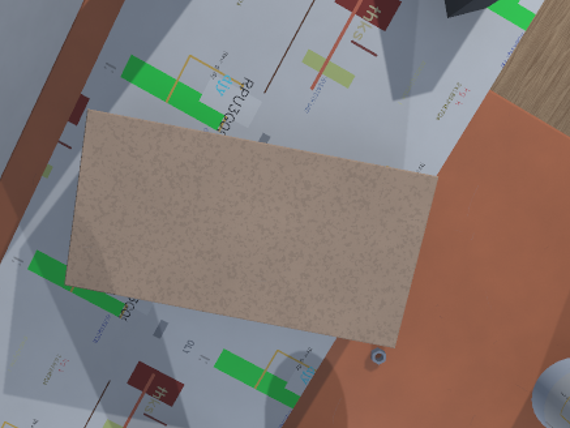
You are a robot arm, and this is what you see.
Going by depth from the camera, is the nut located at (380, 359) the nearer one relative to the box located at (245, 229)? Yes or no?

No

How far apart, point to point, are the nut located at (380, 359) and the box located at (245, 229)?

Around 0.157 m

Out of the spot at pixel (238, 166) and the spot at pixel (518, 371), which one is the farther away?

The spot at pixel (518, 371)

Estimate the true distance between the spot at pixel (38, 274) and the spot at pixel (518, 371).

Around 0.358 m

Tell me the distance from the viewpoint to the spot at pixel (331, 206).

Around 0.256 m

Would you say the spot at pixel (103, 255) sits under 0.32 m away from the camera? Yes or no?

Yes

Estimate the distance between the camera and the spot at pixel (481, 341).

Around 0.342 m

